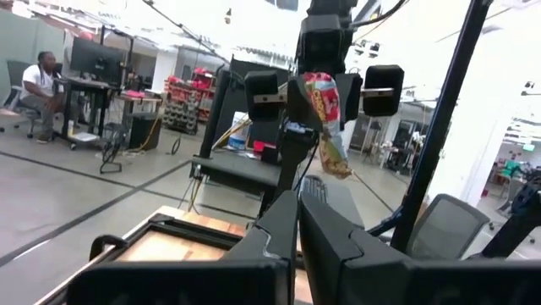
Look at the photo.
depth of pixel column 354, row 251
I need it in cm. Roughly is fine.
approx. 6cm
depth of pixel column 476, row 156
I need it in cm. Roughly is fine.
approx. 322cm
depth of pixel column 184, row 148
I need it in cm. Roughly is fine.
approx. 368cm
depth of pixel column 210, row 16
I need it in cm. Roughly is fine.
approx. 374cm
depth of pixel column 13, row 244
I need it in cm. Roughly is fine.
approx. 156cm
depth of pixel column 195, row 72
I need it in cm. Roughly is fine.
approx. 397cm
